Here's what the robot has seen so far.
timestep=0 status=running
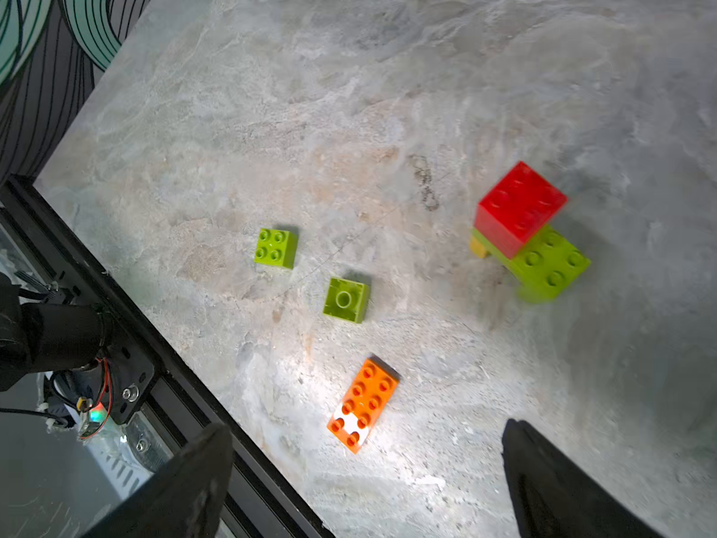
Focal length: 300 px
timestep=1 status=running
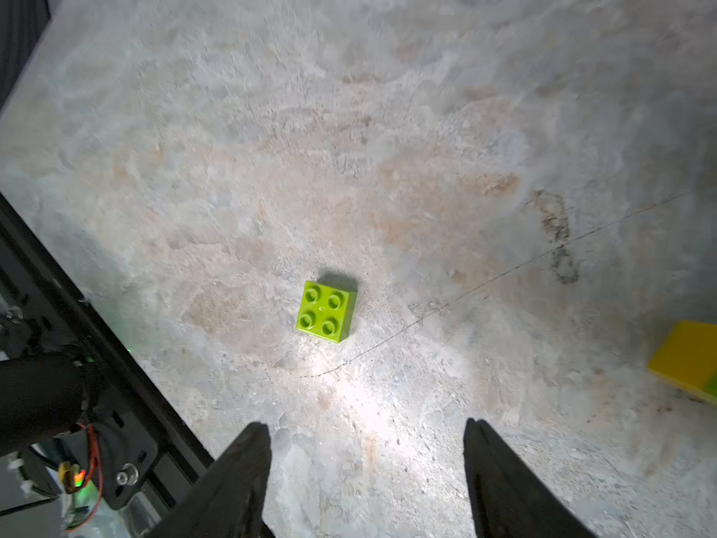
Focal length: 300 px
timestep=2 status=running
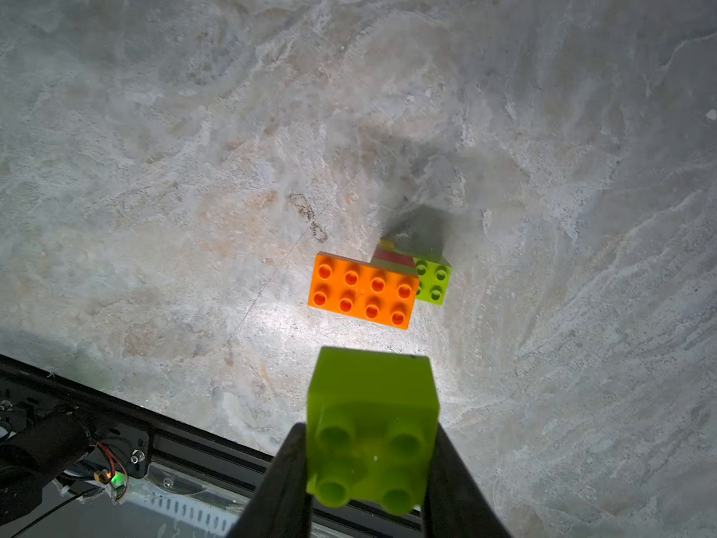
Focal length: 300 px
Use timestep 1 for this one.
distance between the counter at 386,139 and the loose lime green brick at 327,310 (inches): 4.6
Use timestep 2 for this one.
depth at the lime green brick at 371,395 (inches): 2.8
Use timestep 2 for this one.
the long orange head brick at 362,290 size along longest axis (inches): 2.6
